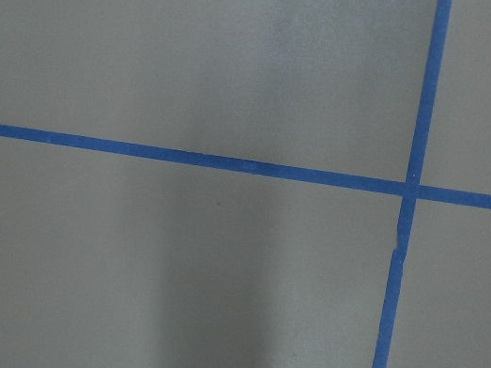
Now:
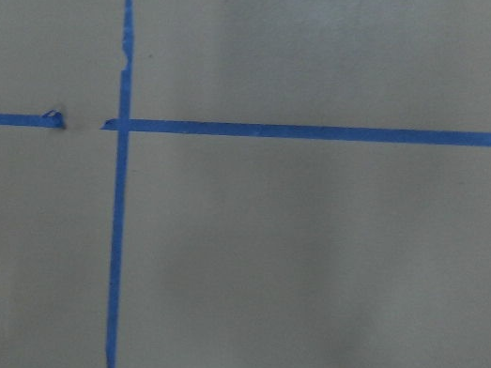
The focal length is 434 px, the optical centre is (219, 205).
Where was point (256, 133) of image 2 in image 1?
[50, 141]
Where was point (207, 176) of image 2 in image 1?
[3, 177]
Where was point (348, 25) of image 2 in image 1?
[138, 48]
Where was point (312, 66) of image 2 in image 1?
[103, 83]
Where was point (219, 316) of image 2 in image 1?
[3, 311]
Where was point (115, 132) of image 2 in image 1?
out of view
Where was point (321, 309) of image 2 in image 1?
[94, 311]
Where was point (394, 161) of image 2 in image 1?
[168, 180]
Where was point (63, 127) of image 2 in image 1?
out of view
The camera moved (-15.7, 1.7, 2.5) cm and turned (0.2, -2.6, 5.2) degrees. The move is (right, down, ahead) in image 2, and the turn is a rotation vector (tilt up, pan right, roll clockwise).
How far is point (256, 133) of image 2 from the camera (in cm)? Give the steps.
Match in image 1: (50, 141)
Lens distortion: small
With the camera's turn undone = (50, 141) rotated by (-0.2, 2.6, -5.2) degrees = (67, 158)
Shift in x = 67 − 256 = -189 px
Pixels from centre = 67 − 219 = -152 px
Depth = (focal length × move right − pixels from centre × move ahead) / shift = (434 × (-15.7) − (-152) × 2.5) / (-189) = (-6813.8 − (-380)) / (-189) = -6433.8 / (-189) = 34.0 cm
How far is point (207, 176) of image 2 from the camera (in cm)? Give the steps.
Match in image 1: (3, 177)
Lens distortion: small
With the camera's turn undone = (3, 177) rotated by (-0.2, 2.6, -5.2) degrees = (26, 197)
Shift in x = 26 − 207 = -181 px
Pixels from centre = 26 − 219 = -193 px
Depth = (focal length × move right − pixels from centre × move ahead) / shift = (434 × (-15.7) − (-193) × 2.5) / (-181) = (-6813.8 − (-482.5)) / (-181) = -6331.3 / (-181) = 35.0 cm
